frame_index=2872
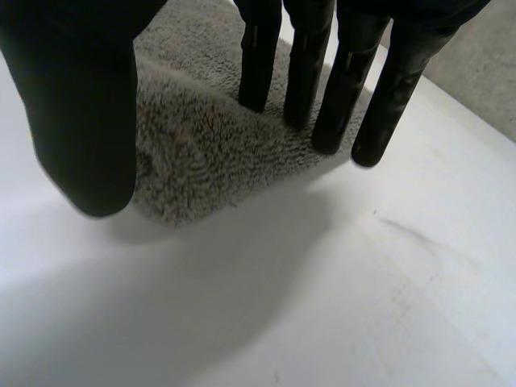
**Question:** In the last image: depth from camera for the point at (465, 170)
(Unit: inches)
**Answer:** 12.9 in

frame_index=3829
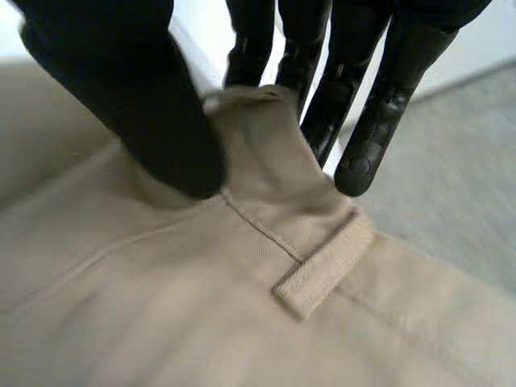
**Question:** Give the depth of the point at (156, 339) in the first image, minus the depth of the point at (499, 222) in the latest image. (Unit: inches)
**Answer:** -18.0 in

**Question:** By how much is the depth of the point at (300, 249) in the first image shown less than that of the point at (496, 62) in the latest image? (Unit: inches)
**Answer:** 22.5 in

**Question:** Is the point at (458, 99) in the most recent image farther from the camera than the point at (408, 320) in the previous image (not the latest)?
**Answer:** Yes

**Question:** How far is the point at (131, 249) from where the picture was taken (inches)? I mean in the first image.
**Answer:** 5.1 in

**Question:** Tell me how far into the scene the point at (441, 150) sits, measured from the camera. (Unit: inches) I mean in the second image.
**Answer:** 27.5 in

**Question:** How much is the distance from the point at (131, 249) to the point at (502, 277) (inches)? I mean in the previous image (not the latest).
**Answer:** 9.4 in

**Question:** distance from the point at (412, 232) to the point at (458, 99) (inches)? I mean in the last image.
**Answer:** 13.8 in

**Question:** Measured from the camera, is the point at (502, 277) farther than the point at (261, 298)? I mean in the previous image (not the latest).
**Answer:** Yes

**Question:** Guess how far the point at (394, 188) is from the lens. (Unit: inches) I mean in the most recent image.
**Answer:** 28.2 in

